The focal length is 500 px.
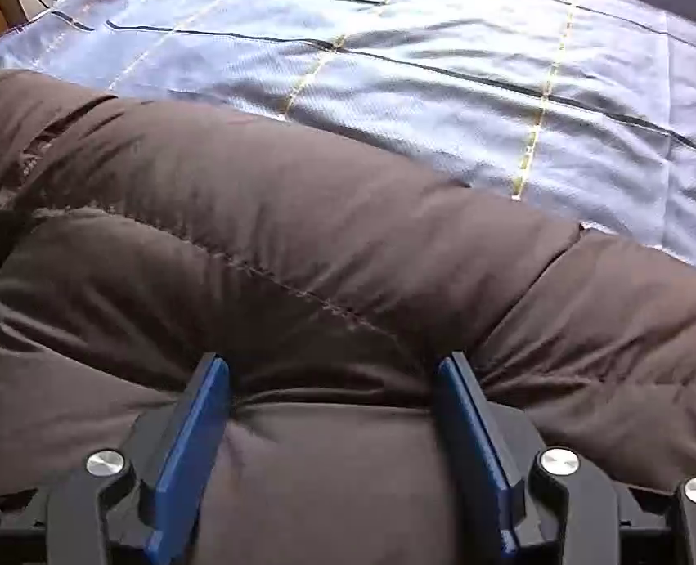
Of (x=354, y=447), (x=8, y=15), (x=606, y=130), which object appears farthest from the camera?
(x=8, y=15)

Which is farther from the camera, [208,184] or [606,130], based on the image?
[606,130]

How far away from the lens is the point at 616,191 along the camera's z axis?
0.268m

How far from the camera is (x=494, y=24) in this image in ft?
1.181

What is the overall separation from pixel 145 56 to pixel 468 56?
0.263m

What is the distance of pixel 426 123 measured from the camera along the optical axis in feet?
0.992

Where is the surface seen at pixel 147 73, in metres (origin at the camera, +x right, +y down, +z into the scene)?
(-0.158, -0.162, 0.346)

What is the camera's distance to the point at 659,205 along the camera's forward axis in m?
0.260

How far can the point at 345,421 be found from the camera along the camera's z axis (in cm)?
11.8

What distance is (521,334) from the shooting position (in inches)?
4.66

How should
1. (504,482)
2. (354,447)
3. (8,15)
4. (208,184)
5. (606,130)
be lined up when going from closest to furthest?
(504,482) → (354,447) → (208,184) → (606,130) → (8,15)

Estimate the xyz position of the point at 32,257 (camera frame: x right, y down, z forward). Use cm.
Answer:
(-10.4, -0.6, 14.1)

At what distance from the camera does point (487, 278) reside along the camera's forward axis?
124 mm

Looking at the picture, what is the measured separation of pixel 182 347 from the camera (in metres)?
0.132

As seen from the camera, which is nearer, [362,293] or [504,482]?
[504,482]

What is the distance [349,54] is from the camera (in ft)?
1.125

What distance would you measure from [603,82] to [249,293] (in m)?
0.327

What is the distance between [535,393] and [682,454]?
41 mm

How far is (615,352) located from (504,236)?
43 mm

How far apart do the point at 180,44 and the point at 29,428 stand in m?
0.352

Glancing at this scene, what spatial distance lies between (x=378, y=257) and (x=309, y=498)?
0.204ft

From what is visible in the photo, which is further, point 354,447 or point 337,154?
point 337,154

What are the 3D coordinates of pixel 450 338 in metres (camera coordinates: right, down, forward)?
(0.025, 0.014, 0.123)
